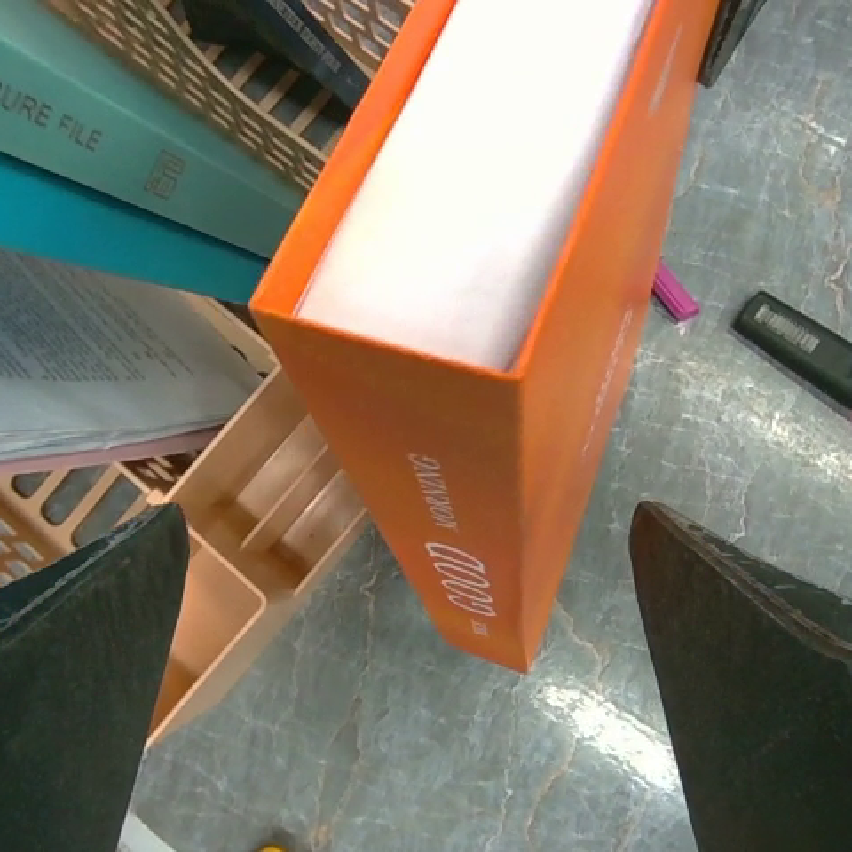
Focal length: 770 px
Switching sharp focus from the orange book seen at [460, 418] to the pink-ended marker seen at [686, 309], should the focus distance move nearer or farther?
Answer:
farther
If depth is the z coordinate along the optical axis, pointing away from the lens, is the depth of the orange book seen at [460, 418] lower than that of the pink-ended marker seen at [686, 309]?
Answer:
yes
Does nudging the pink-ended marker seen at [686, 309] on its left side, as the camera sees it, move it closer or farther, relative to the orange book seen at [460, 418]?
Answer:
farther
Suppose the robot is aiming for the pink-ended marker seen at [686, 309] but is positioned above the orange book seen at [460, 418] by mistake. To fix this, should it move right or left?
Answer:
right
